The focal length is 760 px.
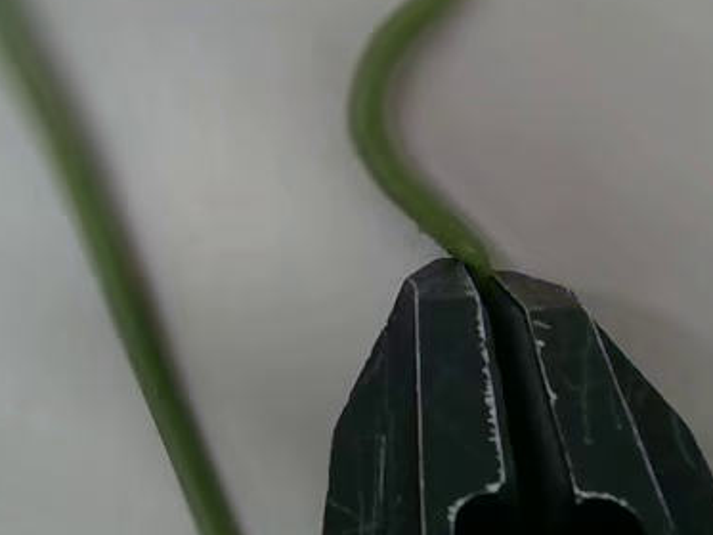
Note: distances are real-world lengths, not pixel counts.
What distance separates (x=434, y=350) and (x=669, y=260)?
50 millimetres

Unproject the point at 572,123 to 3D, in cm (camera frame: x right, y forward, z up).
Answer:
(3.0, 10.2, 2.0)

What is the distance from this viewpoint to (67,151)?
0.380 ft

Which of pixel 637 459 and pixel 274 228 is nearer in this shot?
pixel 637 459

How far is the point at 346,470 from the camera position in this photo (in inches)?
2.49

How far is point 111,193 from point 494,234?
0.187 feet

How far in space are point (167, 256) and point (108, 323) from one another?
0.046ft

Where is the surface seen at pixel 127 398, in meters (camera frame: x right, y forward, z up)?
(-0.035, 0.118, -0.020)

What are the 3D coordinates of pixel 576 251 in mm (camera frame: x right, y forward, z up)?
(31, 103, 2)

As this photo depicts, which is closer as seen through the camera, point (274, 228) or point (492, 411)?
point (492, 411)

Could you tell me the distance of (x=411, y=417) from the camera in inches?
2.56

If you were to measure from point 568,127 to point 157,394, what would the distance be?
0.238ft

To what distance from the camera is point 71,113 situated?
0.115 metres

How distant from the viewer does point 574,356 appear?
0.226 feet

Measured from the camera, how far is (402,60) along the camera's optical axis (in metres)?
0.103

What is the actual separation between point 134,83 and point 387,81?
0.125ft

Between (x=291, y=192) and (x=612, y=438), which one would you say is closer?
(x=612, y=438)

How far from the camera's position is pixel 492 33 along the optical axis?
10.1 centimetres

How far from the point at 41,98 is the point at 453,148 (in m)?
0.062

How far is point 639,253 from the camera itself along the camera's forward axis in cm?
10.3

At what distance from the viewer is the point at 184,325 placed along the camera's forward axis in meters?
0.116
